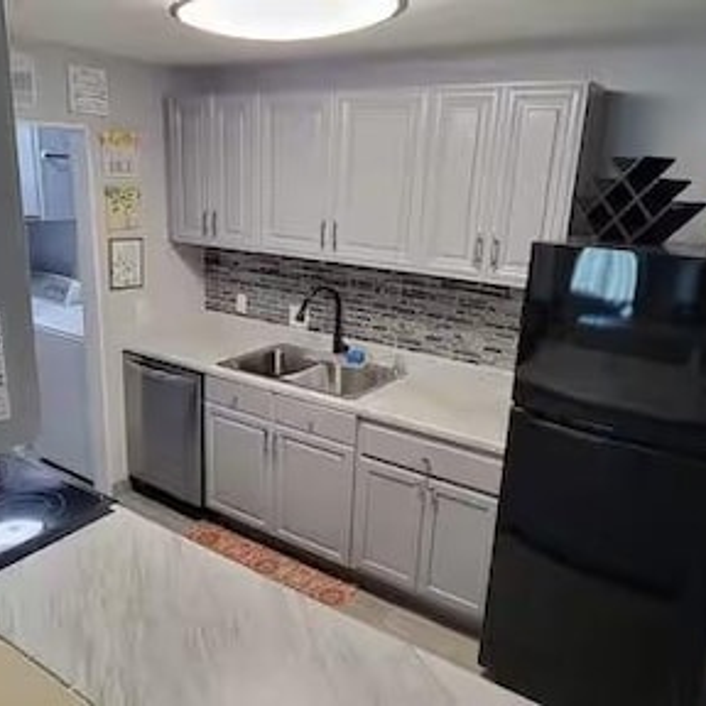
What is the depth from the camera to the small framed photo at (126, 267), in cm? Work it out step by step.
Opposite edges: (126, 238), (126, 289)
Real size across the view ≈ 26.7 cm
Size in pixels = 289 − 238 = 51 px
Focal length ≈ 640 px
Depth = focal length × real size ÷ size in pixels = 640 × 26.7 ÷ 51 = 335.1 cm
